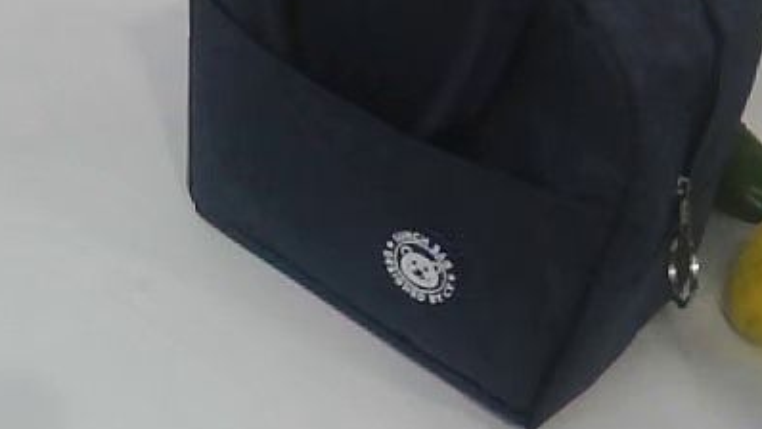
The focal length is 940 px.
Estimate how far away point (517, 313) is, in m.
0.358
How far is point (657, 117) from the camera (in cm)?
29.1
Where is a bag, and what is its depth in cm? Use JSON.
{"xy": [491, 133], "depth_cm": 32.3}
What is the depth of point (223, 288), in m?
0.456
